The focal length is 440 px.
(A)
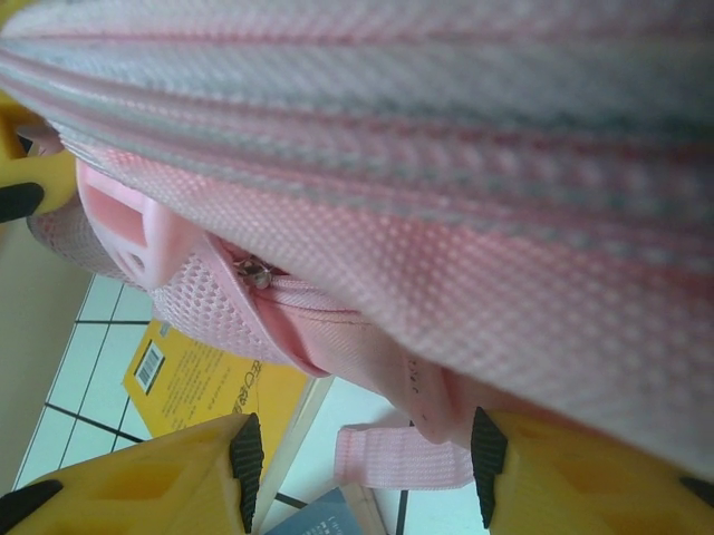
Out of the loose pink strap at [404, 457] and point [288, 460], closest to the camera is the loose pink strap at [404, 457].
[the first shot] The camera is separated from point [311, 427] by 24.8 cm.
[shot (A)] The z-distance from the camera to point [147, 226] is 7.6 cm.
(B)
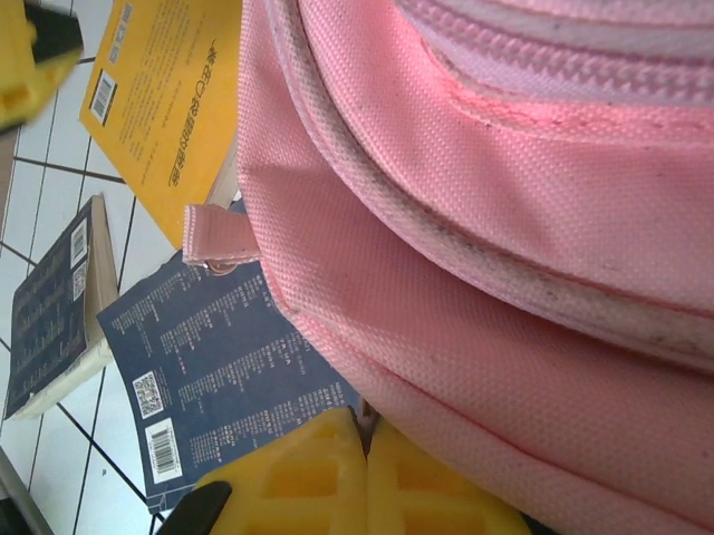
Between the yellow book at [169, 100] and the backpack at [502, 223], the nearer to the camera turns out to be the backpack.
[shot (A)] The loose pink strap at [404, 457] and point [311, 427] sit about 6.8 cm from each other.
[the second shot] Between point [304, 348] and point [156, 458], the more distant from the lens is point [156, 458].
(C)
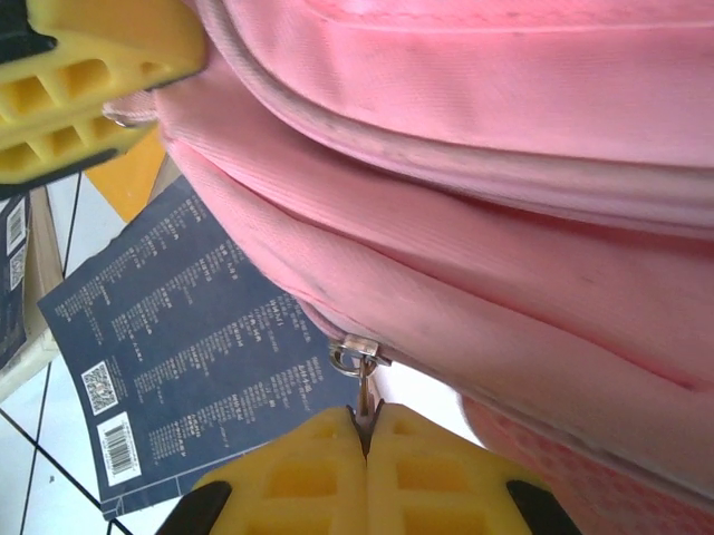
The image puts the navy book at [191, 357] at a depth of 20.4 cm.
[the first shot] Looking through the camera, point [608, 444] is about 7.1 cm away.
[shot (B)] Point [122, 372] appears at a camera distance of 28.3 cm.
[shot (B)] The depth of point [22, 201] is 47.4 cm.
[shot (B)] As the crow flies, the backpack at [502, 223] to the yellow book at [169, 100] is 27.1 cm.
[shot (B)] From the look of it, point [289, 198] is 7.6 cm from the camera.
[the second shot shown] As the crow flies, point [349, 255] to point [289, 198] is 1.6 cm.
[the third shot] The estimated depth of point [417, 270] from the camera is 10.3 cm.
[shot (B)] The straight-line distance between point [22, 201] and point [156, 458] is 37.3 cm.
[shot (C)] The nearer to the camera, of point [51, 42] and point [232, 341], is point [51, 42].
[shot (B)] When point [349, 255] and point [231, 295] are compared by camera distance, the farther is point [231, 295].
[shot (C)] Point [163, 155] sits 21.7 cm from the camera.
